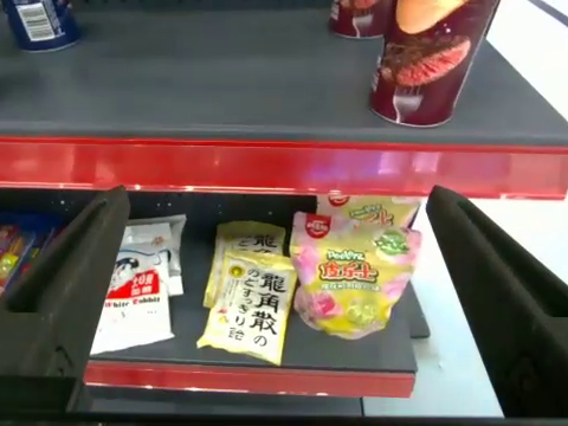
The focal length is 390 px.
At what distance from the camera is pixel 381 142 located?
28.4 centimetres

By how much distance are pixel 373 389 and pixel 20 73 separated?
24.69 inches

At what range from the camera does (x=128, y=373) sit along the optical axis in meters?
0.585

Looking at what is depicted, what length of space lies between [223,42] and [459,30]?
0.250 meters

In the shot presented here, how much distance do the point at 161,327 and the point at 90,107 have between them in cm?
41.0

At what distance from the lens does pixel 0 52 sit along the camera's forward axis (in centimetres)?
38.0

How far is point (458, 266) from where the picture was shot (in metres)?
0.115

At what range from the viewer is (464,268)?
0.112 meters

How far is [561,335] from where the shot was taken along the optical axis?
0.261 feet

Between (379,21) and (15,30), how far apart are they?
1.224ft

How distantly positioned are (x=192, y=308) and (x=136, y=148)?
42.8cm

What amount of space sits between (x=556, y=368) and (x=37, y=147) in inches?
12.20

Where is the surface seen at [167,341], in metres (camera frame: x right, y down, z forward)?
(-0.184, 0.203, 0.598)

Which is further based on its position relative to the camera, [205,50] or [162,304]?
[162,304]

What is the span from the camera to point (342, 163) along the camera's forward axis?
11.20 inches

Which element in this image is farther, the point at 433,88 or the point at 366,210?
the point at 366,210

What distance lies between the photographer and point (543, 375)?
81 millimetres

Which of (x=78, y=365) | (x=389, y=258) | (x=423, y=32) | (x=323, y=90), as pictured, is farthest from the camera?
(x=389, y=258)

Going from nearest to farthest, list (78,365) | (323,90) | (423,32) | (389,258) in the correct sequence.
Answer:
(78,365), (423,32), (323,90), (389,258)

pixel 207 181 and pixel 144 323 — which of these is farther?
pixel 144 323

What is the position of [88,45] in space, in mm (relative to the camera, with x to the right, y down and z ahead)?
(-210, -180, 398)

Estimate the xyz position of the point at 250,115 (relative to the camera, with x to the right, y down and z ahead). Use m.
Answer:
(-0.026, -0.074, 0.297)

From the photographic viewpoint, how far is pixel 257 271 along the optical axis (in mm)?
671
